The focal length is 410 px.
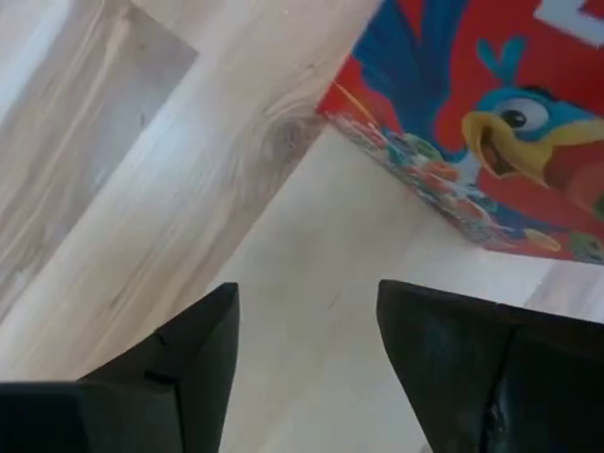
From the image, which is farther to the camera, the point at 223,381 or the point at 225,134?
the point at 225,134

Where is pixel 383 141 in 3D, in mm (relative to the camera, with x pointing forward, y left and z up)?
(110, -21, 22)

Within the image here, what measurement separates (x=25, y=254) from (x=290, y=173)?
0.271 ft

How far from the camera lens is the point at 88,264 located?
117mm

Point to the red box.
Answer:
(519, 126)

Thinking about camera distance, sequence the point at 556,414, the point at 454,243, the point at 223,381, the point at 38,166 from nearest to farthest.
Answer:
the point at 556,414 → the point at 223,381 → the point at 38,166 → the point at 454,243

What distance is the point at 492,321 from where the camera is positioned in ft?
0.22

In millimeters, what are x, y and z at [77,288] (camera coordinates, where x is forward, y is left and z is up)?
(117, 68, -19)

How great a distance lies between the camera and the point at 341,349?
13.0 centimetres

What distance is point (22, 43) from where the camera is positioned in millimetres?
112

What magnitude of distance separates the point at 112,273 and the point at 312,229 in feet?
0.20

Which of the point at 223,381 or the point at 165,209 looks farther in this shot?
the point at 165,209

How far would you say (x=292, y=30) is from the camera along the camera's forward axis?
12.4 centimetres

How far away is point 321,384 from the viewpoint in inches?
5.11

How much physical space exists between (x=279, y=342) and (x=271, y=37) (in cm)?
9.4

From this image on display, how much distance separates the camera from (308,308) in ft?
0.42

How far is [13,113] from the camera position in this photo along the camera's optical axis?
11.2 cm

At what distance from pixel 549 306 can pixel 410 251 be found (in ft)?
0.17
